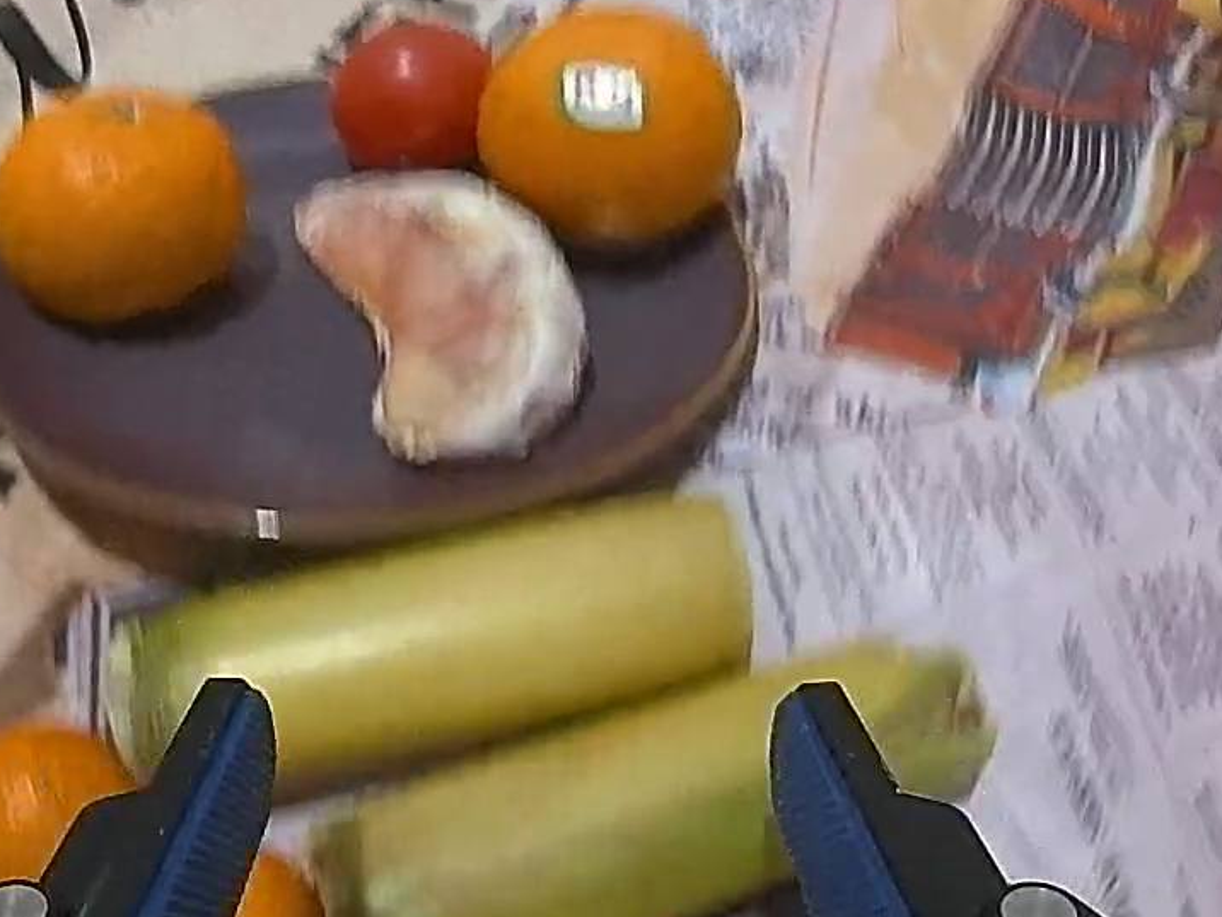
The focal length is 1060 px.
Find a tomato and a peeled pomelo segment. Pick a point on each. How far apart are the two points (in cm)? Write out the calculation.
Tomato: at (407, 98), depth ≈ 26.9 cm
Peeled pomelo segment: at (461, 311), depth ≈ 22.7 cm
Difference in the image plane ≈ 6.6 cm
Depth difference = 26.9 - 22.7 = 4.2 cm
Distance = √(difference in the image plane² + depth difference²) = √(6.6² + 4.2²) = 7.8 cm
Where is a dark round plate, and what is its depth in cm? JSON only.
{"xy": [207, 410], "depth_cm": 22.4}
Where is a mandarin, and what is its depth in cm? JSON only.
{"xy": [120, 205], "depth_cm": 22.0}
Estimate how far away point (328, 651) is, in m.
0.169
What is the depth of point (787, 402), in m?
0.231
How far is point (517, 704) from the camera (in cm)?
17.2
